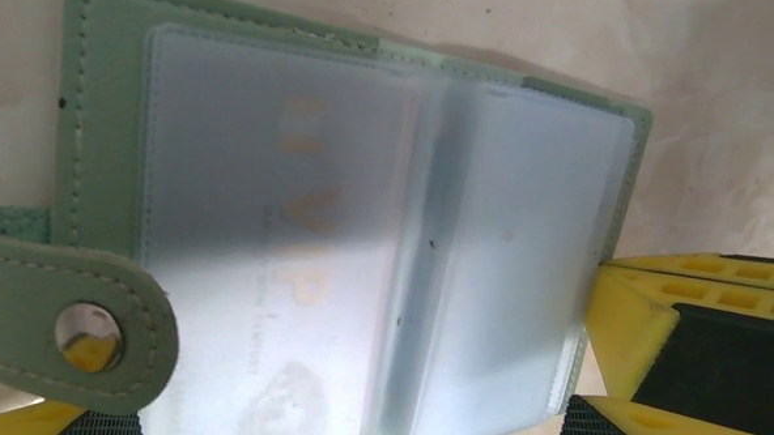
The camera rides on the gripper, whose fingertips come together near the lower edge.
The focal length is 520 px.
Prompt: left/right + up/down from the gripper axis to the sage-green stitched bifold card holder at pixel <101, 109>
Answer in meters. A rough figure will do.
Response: 0.04 m to the left, then 0.05 m up.

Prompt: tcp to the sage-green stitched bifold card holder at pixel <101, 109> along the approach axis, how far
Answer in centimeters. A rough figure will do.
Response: 2 cm.

